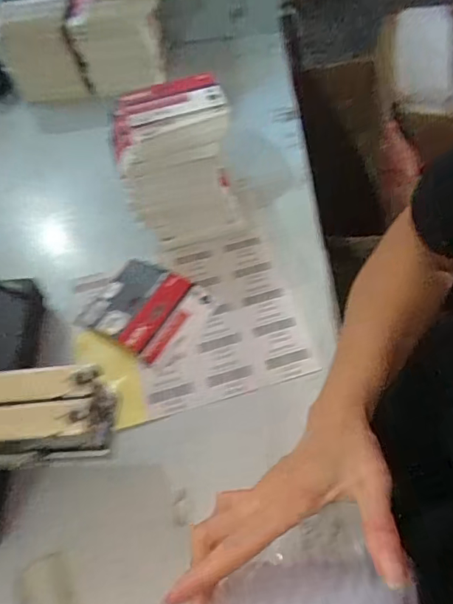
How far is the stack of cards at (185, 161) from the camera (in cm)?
55.8
